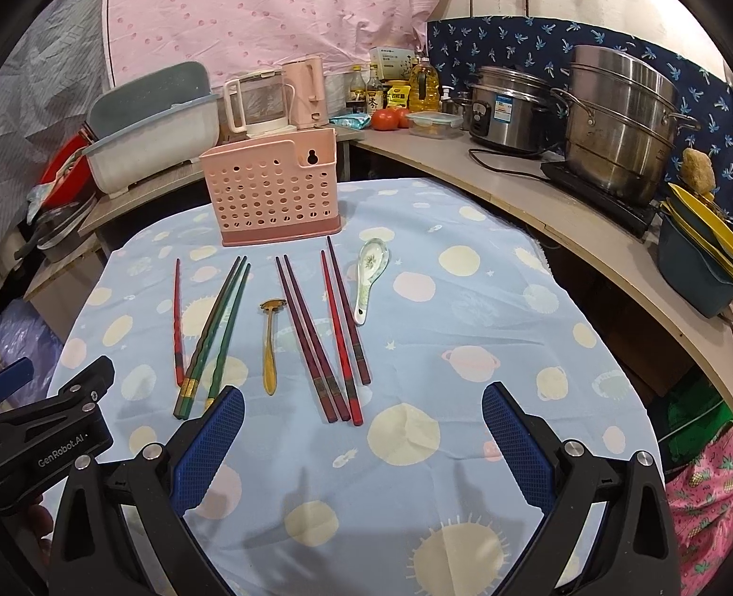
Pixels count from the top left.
For the log: distance between the dark red chopsticks at (x=315, y=339) and the spot at pixel (x=202, y=188)? Reply in plain English. -> I get 59.9 cm.
What's the depth to the dark red chopsticks at (x=315, y=339)? Reply in plain English. -> Close to 26.6 cm.
Of the spot at pixel (x=471, y=286) and the spot at pixel (x=519, y=382), which one is farther from the camera? Reply in plain English. -> The spot at pixel (x=471, y=286), by depth.
I need the actual distance from the spot at pixel (x=125, y=286) to the spot at pixel (x=471, y=286), not the on-screen one. Reply in plain English. -> ~49.5 cm
Is the spot at pixel (x=125, y=286) or the spot at pixel (x=611, y=342) the nearer one? Reply in plain English. -> The spot at pixel (x=125, y=286) is in front.
Range to the spot at pixel (x=338, y=305)? Reply in plain English. -> It's roughly 30.4 cm from the lens.
What is the depth value of the spot at pixel (x=202, y=188)? Reply in plain English. -> It's roughly 62.0 cm from the lens.
